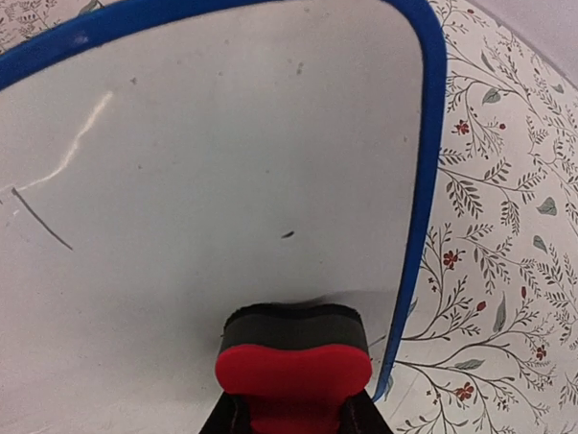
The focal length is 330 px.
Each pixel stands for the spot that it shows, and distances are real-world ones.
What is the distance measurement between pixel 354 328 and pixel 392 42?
64 millimetres

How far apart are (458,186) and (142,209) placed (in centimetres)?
23.8

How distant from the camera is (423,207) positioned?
0.250 feet

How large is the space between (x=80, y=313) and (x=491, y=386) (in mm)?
278

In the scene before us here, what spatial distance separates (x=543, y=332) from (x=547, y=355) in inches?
0.96

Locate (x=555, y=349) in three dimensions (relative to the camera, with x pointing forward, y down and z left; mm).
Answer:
(215, 122, -246)

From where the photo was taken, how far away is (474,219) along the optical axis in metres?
0.228

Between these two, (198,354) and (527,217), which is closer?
(198,354)

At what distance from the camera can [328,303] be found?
8.5cm

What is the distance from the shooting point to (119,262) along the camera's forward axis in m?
0.063

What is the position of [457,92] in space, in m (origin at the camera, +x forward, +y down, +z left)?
(0.251, -0.111, -0.151)

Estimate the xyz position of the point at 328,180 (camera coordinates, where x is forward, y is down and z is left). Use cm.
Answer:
(6.5, -0.7, -0.8)

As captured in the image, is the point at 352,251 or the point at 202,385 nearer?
the point at 352,251

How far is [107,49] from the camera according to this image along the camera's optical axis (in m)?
0.039

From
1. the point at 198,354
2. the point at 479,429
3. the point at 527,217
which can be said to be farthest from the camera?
the point at 527,217

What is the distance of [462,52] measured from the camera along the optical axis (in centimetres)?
26.3

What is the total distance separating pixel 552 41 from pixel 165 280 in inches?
18.74

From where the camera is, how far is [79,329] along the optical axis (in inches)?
2.84

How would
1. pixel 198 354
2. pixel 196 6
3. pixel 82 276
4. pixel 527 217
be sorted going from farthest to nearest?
1. pixel 527 217
2. pixel 198 354
3. pixel 82 276
4. pixel 196 6

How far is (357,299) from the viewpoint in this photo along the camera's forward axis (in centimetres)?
9.0

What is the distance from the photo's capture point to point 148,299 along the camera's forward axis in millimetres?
72

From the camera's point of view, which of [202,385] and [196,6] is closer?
[196,6]
